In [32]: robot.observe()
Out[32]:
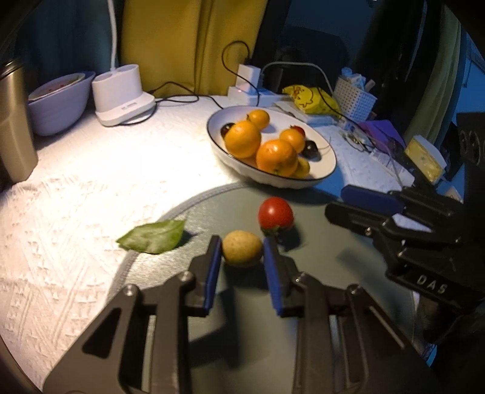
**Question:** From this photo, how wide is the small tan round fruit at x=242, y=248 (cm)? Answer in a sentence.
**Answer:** To fit around the small tan round fruit at x=242, y=248, the fingers should spread 2.5 centimetres.

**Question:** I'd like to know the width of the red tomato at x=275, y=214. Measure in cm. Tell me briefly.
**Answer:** The red tomato at x=275, y=214 has a width of 2.9 centimetres.

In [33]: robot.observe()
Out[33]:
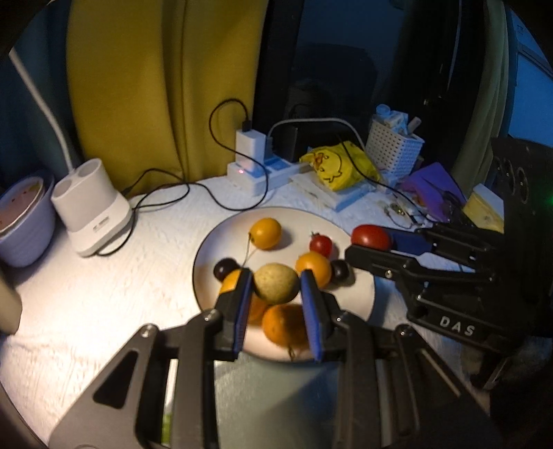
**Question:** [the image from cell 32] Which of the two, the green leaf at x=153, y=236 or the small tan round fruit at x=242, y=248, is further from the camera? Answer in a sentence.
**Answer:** Depth comparison of the green leaf at x=153, y=236 and the small tan round fruit at x=242, y=248: the farther is the green leaf.

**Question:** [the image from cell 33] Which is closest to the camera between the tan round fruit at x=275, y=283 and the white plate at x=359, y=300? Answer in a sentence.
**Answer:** Weighing the tan round fruit at x=275, y=283 against the white plate at x=359, y=300 for camera distance, the nearer is the tan round fruit.

